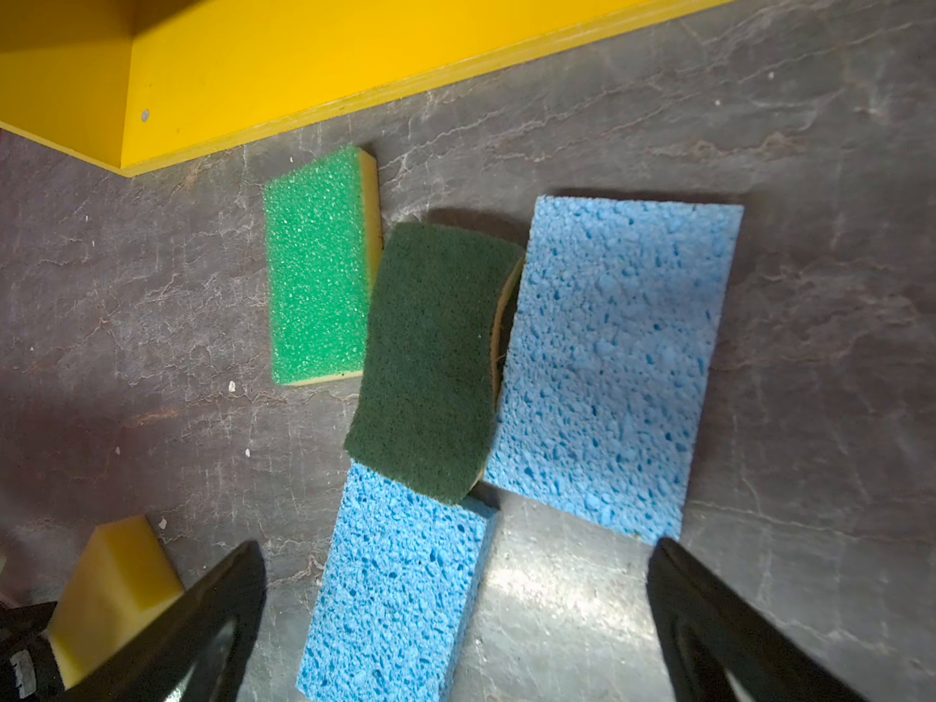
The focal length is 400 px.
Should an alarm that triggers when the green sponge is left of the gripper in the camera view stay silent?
No
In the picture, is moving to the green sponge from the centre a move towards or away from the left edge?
Towards
